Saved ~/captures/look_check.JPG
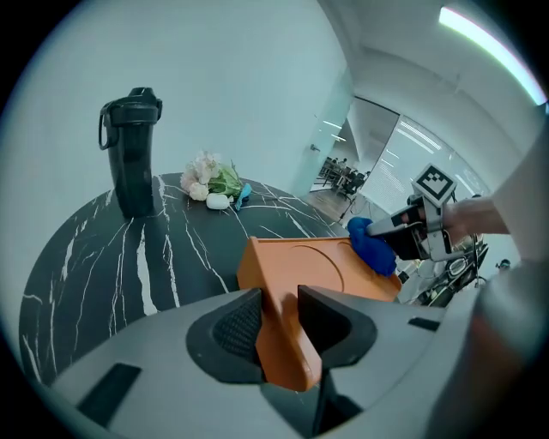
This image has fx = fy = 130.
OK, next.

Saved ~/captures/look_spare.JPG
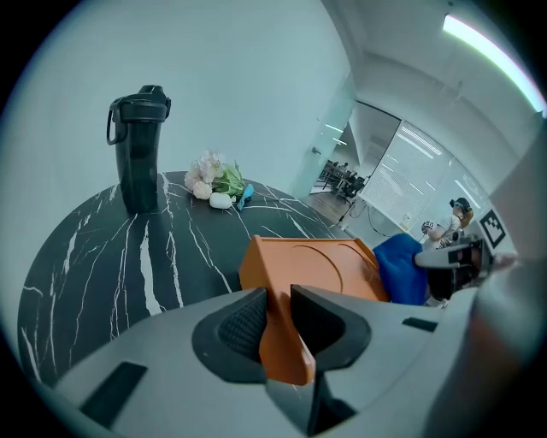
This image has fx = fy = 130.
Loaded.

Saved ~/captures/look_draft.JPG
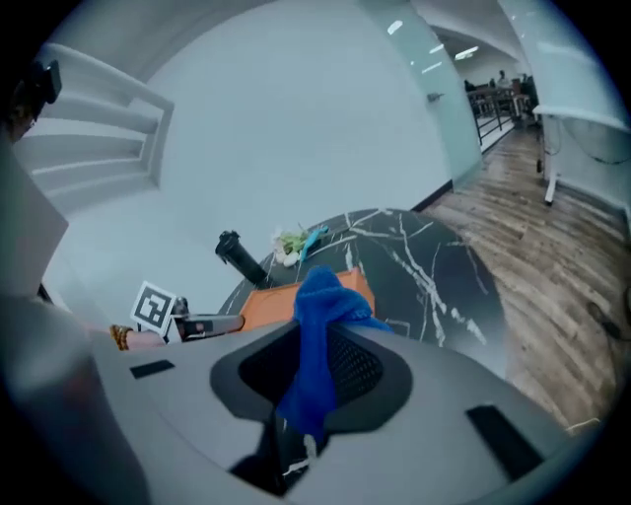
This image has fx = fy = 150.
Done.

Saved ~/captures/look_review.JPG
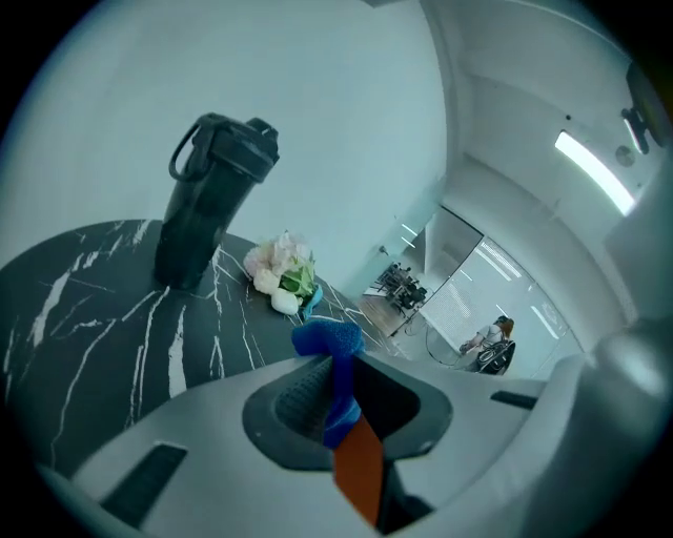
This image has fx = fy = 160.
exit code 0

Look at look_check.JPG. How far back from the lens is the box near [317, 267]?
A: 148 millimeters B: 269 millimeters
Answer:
A: 148 millimeters
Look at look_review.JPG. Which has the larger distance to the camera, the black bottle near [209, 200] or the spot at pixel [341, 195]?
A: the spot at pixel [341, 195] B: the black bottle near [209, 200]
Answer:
A: the spot at pixel [341, 195]
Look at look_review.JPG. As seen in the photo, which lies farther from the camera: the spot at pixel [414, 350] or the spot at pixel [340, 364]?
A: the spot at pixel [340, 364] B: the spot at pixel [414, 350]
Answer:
B: the spot at pixel [414, 350]
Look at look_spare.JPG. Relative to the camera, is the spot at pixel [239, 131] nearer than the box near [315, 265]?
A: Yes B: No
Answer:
B: No
